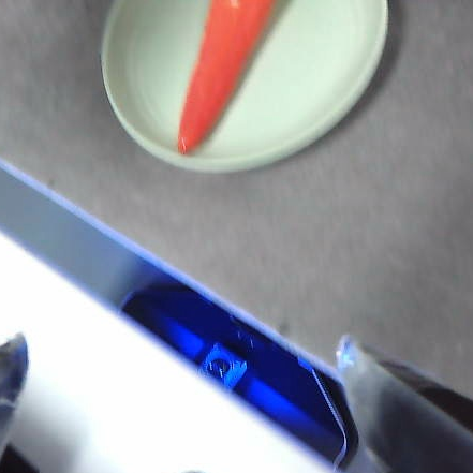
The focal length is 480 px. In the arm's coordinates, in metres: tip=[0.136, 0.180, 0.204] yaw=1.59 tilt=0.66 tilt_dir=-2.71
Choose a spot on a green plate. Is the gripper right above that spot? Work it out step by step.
Green plate: pixel (314, 61)
Going straight down, the gripper lands at: (272, 360)
Gap right in the image: about 0.037 m
Gap up in the image: about 0.203 m
Image right, in the arm's axes = (cos(yaw), sin(yaw)) = (cos(1.59), sin(1.59)) = (-0.019, 1.000)
Image up, in the arm's axes = (-sin(yaw), cos(yaw)) = (-1.000, -0.019)
Move = gap right * image right + gap up * image up = 0.037 * (-0.019, 1.000) + 0.203 * (-1.000, -0.019) = (-0.204, 0.033) m
Target = tip + move = (0.136, 0.180) + (-0.204, 0.033) = (-0.068, 0.213) m
Distance to move = sqrt((-0.204)^2 + 0.033^2) = 0.207 m
Lined up (within 0.02 m)? 0.207 >= 0.02, so no
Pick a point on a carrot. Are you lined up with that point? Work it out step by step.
Carrot: pixel (236, 21)
Going straight down, the gripper lands at: (272, 360)
Gap right in the image: about -0.014 m
Gap up in the image: about 0.230 m
Image right, in the arm's axes = (cos(yaw), sin(yaw)) = (cos(1.59), sin(1.59)) = (-0.019, 1.000)
Image up, in the arm's axes = (-sin(yaw), cos(yaw)) = (-1.000, -0.019)
Move = gap right * image right + gap up * image up = -0.014 * (-0.019, 1.000) + 0.230 * (-1.000, -0.019) = (-0.230, -0.018) m
Target = tip + move = (0.136, 0.180) + (-0.230, -0.018) = (-0.094, 0.162) m
Distance to move = sqrt((-0.230)^2 + (-0.018)^2) = 0.231 m
Lined up (within 0.02 m)? 0.231 >= 0.02, so no
